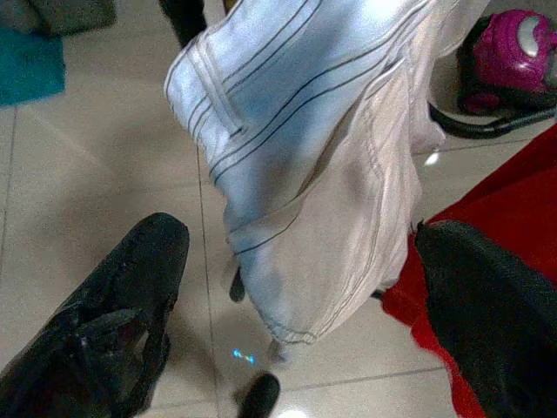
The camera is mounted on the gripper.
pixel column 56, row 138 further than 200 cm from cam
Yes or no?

no

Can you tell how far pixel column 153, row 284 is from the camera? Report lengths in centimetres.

7.6

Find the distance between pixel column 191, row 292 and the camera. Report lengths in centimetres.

83.8

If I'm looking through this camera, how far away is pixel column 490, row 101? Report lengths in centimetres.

87.9

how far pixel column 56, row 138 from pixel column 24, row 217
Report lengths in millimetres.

225

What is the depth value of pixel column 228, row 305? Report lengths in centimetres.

82.7

